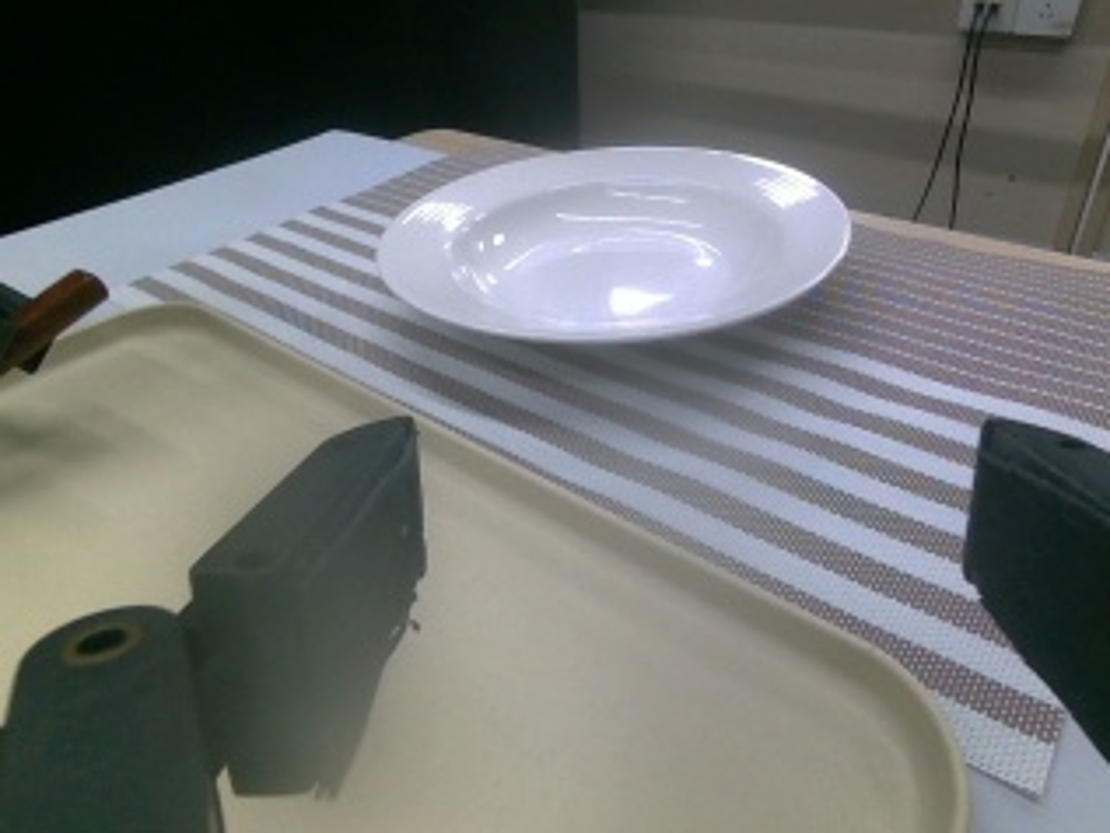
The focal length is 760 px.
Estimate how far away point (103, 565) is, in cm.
23.1
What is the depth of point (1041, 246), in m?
1.339
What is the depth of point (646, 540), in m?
0.216
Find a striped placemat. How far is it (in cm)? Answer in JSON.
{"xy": [772, 435], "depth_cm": 27.0}
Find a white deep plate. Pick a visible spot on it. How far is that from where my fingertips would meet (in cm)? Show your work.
Where the fingertips would meet: pixel (685, 456), depth ≈ 11.2 cm
White deep plate: pixel (635, 243), depth ≈ 39.2 cm
Ahead = object depth - fingertip depth = 39.2 - 11.2 = 28.0 cm
Right of the fingertips ≈ -0.4 cm
Down from the fingertips ≈ -9.3 cm
Total distance = sqrt(ahead^2 + right^2 + down^2) = sqrt(28.0^2 + (-0.4)^2 + (-9.3)^2) = 29.5 cm
